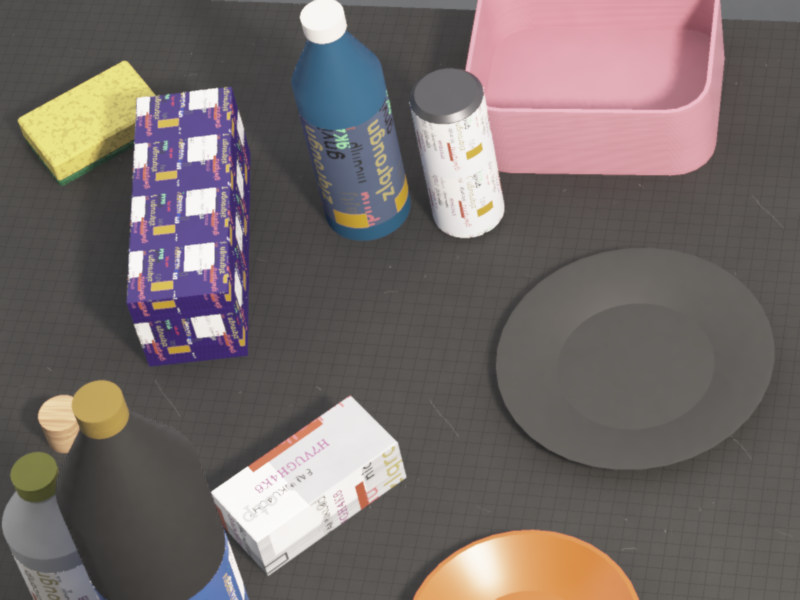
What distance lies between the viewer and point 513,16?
2.094 metres

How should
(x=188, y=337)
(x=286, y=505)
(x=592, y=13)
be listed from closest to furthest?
(x=286, y=505) → (x=188, y=337) → (x=592, y=13)

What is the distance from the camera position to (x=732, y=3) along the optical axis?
3.267 meters

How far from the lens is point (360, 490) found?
1834mm

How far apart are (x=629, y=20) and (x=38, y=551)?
66.4 cm

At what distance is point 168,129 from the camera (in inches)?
78.53

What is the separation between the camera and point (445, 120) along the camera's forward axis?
74.18 inches

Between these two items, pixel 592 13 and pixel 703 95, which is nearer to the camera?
pixel 703 95

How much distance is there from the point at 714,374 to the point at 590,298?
4.37 inches

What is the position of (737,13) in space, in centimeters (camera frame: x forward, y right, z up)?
(325.5, 40.8, 34.6)

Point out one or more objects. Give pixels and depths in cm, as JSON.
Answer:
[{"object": "box", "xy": [190, 228], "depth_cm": 193.1}, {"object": "sponge", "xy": [86, 123], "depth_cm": 208.1}]

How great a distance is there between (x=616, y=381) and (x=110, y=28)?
561 mm

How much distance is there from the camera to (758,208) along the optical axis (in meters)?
1.964

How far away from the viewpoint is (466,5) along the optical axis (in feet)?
10.927

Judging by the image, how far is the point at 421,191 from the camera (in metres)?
2.022

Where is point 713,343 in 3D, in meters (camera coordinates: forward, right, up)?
(1.888, 0.220, -0.030)

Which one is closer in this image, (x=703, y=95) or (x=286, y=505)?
(x=286, y=505)

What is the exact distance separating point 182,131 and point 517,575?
0.440 meters
